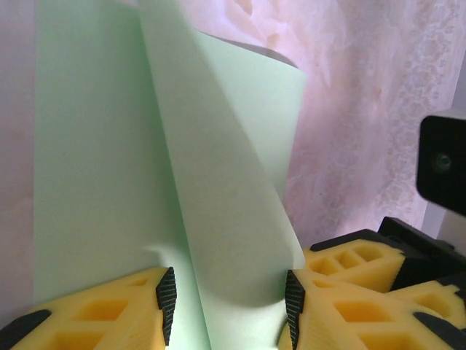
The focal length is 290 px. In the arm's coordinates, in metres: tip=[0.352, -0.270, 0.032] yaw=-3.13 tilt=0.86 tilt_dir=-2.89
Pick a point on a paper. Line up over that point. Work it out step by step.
Paper: at (242, 238)
Where the gripper would land: (215, 273)
Offset right in the picture ≈ 0.008 m
Offset up in the picture ≈ 0.012 m
Picture right, in the arm's axes = (cos(yaw), sin(yaw)) = (cos(-3.13), sin(-3.13)) = (-1.000, -0.012)
Picture up, in the arm's axes = (-sin(yaw), cos(yaw)) = (0.012, -1.000)
Move = offset right × picture right + offset up × picture up = 0.008 × (-1.000, -0.012) + 0.012 × (0.012, -1.000) = (-0.008, -0.012) m
Target = tip + move = (0.352, -0.270) + (-0.008, -0.012) = (0.344, -0.282) m
Distance to move = √((-0.008)² + (-0.012)²) = 0.014 m
Already lined up (within 0.02 m)? 0.014 < 0.02, so yes
